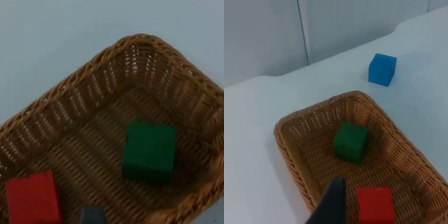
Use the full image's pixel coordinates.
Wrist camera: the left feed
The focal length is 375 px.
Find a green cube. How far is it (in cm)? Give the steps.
Pixel: (148, 152)
Opposite edges: (145, 181), (152, 124)
Size in the image = √((152 − 145)² + (181 − 124)²) = 57 px
Physical size ≈ 6.1 cm
Depth = focal length × physical size / size in the image = 375 × 6.1 / 57 = 40.1 cm
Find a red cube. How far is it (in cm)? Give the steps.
Pixel: (33, 201)
Opposite edges: (8, 208), (59, 198)
Size in the image = √((59 − 8)² + (208 − 198)²) = 52 px
Physical size ≈ 5.0 cm
Depth = focal length × physical size / size in the image = 375 × 5.0 / 52 = 36.1 cm
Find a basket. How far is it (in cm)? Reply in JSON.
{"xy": [51, 106], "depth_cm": 41.3}
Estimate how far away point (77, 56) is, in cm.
50.2
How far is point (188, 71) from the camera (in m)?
0.401
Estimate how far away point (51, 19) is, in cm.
53.2
